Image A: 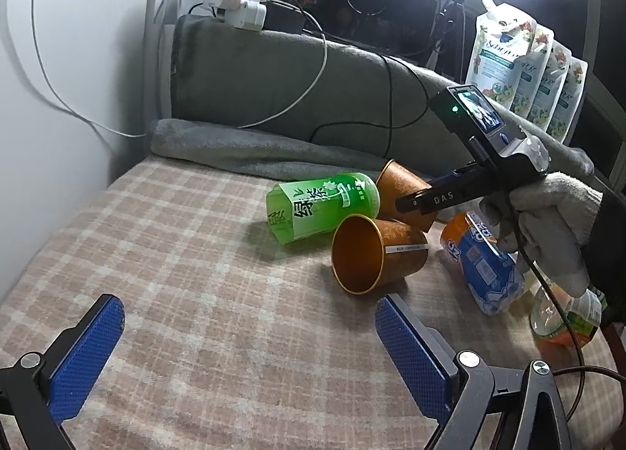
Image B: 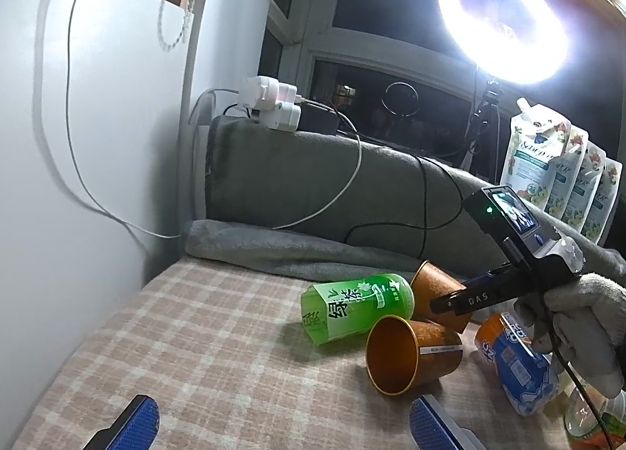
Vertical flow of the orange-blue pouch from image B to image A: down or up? Up.
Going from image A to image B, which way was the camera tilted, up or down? Up.
